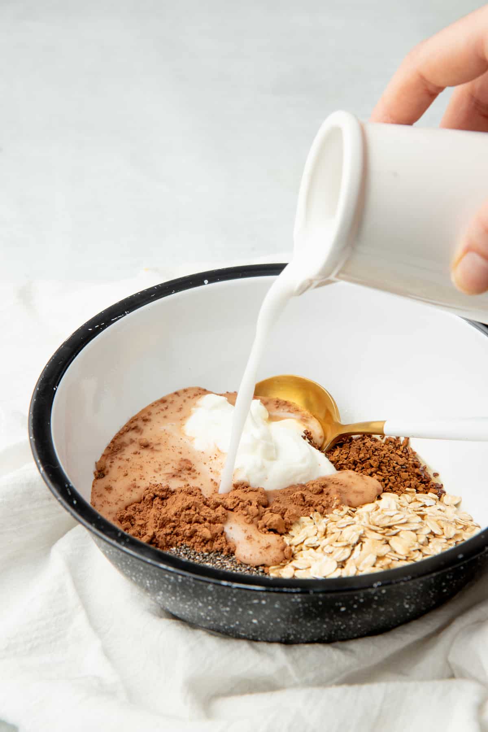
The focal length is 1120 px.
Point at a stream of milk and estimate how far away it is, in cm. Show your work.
Location: (254, 361)
Opposite edges: (218, 490), (291, 262)
Size in pixels = sqrt((291 - 218)^2 + (490 - 262)^2) = 239 px
Real size ≈ 8.6 cm
Distance = focal length * real size / size in pixels = 1120 * 8.6 / 239 = 40.3 cm
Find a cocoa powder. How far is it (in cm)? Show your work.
Location: (244, 501)
Opposite edges: (123, 526), (380, 490)
Size in pixels = sqrt((380 - 123)^2 + (526 - 490)^2) = 260 px
Real size ≈ 9.1 cm
Distance = focal length * real size / size in pixels = 1120 * 9.1 / 260 = 39.2 cm
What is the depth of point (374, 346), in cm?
47.3
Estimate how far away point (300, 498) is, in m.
0.404
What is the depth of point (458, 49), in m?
0.395
